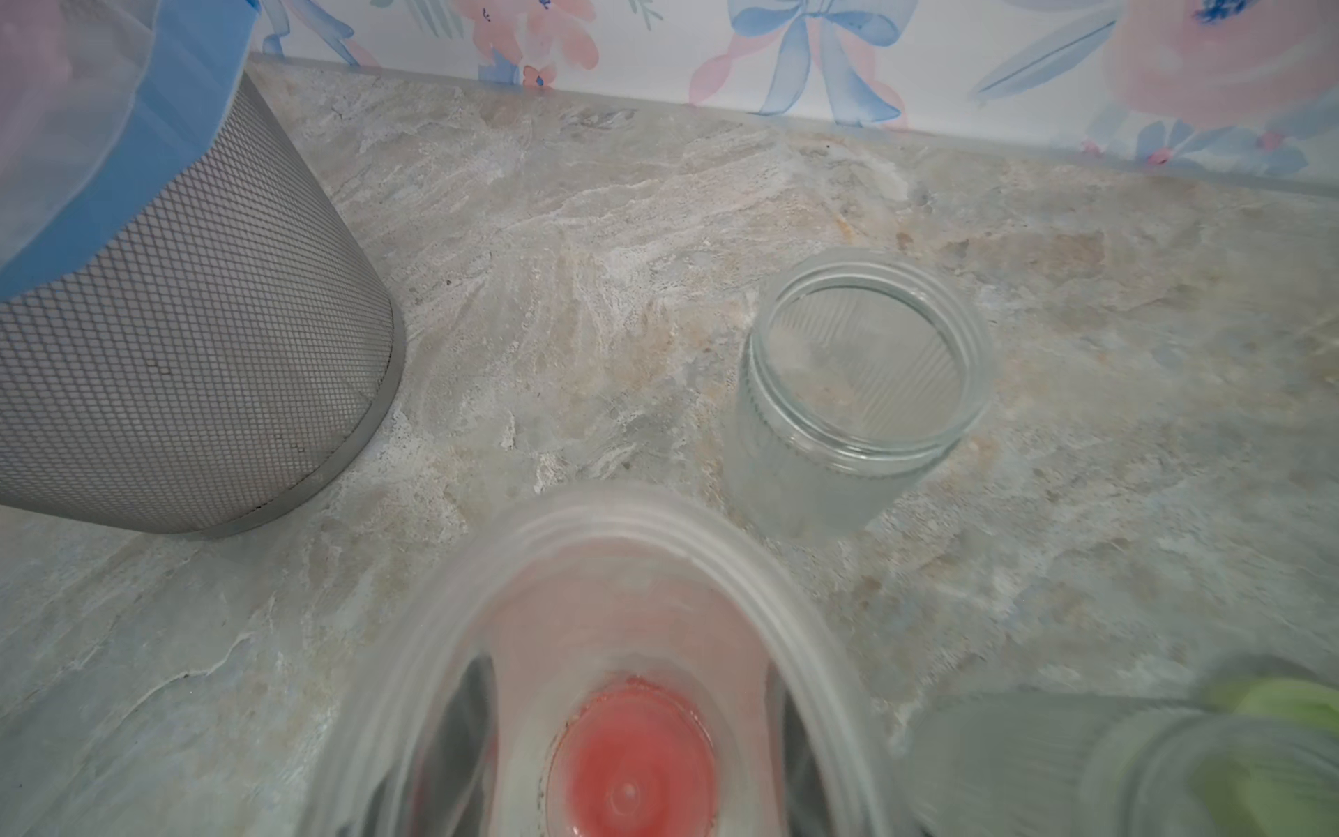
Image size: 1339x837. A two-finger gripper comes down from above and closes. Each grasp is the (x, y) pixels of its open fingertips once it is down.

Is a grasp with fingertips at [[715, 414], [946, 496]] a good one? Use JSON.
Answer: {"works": true}

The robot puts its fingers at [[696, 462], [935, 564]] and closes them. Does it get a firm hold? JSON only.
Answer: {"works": false, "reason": "slips"}

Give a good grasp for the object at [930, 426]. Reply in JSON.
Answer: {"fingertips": [[723, 391], [957, 454]]}

